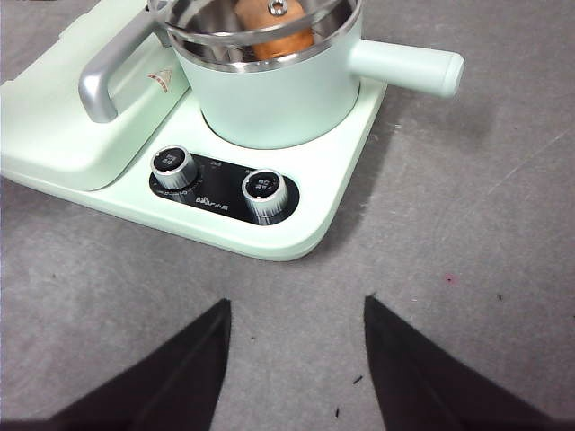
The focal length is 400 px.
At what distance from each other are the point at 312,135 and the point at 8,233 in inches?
12.67

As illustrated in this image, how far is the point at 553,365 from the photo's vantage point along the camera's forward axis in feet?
0.916

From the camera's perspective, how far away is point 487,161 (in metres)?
0.383

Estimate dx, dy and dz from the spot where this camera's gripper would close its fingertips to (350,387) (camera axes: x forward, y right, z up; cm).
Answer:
(16.6, 3.9, -9.4)

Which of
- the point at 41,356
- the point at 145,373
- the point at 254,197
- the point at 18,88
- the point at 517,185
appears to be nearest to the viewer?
the point at 145,373

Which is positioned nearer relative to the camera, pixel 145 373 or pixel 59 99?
pixel 145 373

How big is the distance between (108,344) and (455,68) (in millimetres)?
339

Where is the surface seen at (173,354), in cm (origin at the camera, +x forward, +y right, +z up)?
(8.8, -2.6, -3.0)

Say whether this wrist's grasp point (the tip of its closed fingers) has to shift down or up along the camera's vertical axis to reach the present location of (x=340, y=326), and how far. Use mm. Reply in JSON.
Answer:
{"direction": "down", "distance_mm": 58}

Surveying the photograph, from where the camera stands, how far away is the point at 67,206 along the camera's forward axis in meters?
0.420

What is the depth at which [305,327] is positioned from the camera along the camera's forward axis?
31.7cm

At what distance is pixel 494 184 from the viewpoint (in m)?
0.368

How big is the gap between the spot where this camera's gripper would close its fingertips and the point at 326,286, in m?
0.215

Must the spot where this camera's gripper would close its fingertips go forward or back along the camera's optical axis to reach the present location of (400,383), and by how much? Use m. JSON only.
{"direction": "back", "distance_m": 0.035}

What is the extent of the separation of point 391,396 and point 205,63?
0.264 metres

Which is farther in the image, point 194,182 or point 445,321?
point 194,182

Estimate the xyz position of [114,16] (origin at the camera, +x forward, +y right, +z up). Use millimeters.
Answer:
(441, -195, 215)

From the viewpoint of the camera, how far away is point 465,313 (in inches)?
12.09

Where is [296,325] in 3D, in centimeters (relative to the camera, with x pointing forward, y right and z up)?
(31.9, 0.2, -8.8)

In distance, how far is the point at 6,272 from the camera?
38.3 cm

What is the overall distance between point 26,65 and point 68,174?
368 mm

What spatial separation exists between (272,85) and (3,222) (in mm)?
327

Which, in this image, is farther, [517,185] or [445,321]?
[517,185]

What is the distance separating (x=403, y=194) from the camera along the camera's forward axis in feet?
1.228

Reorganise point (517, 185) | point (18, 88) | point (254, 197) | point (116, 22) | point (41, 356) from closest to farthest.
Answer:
point (254, 197)
point (41, 356)
point (517, 185)
point (18, 88)
point (116, 22)

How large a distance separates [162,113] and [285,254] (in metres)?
0.188

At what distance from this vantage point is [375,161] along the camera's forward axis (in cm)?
40.1
